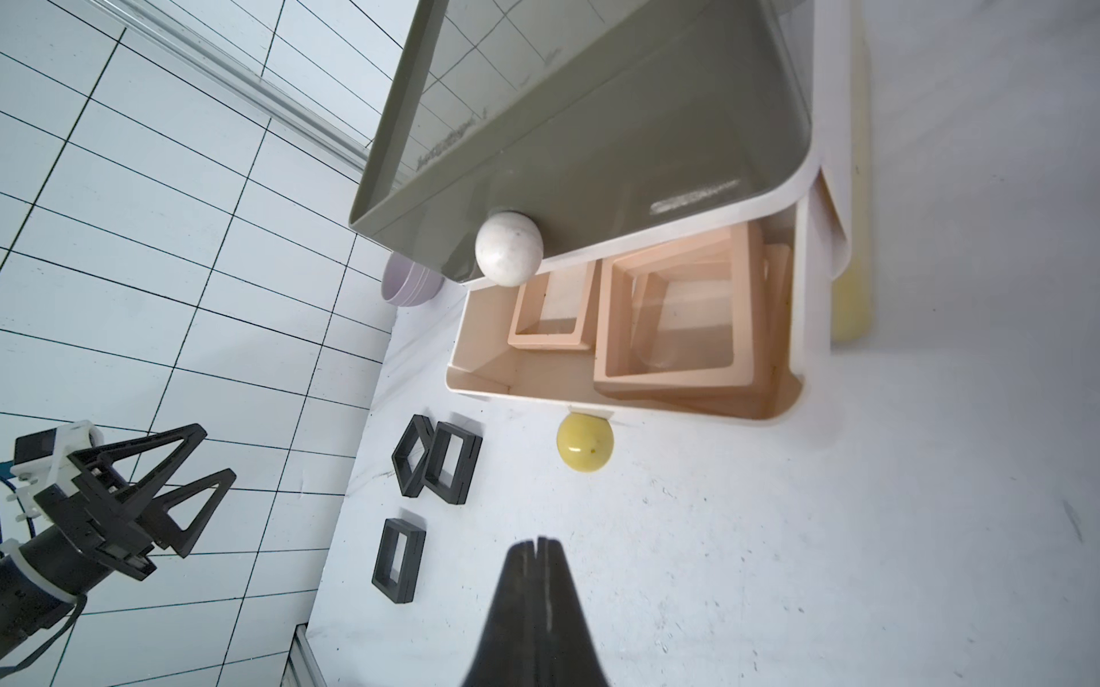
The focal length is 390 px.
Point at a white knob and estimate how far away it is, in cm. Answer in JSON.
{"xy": [510, 239], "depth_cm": 15.2}
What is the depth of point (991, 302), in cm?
18.0
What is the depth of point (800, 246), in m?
0.119
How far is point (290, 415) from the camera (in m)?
0.607
